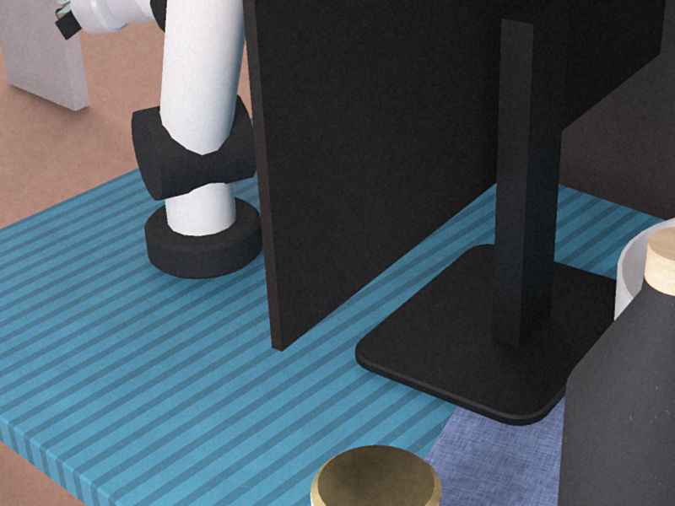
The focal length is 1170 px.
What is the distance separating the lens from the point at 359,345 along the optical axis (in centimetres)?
95.2

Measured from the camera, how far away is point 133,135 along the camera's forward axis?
1.067 metres

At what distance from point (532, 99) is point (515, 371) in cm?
21.6

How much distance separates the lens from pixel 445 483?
2.690 ft

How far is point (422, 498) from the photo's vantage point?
25.52 inches

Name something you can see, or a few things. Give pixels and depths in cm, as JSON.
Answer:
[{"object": "monitor", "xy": [415, 153], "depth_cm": 77.3}]

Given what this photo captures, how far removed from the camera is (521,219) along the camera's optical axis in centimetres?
88.3

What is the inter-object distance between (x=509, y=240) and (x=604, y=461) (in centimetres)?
41.0

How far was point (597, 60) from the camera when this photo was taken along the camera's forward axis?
3.217ft

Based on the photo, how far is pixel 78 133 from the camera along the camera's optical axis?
351.3 centimetres

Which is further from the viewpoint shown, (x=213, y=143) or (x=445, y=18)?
(x=213, y=143)

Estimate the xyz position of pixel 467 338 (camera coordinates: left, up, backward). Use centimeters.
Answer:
(-10.5, -7.0, -95.4)

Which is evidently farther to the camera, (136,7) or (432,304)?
(136,7)

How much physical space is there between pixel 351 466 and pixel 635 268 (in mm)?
324

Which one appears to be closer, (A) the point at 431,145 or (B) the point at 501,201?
(A) the point at 431,145

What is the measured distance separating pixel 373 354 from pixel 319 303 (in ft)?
0.734

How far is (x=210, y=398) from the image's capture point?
0.917 m

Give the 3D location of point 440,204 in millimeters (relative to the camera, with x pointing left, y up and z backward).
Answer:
(-72, 34, -820)
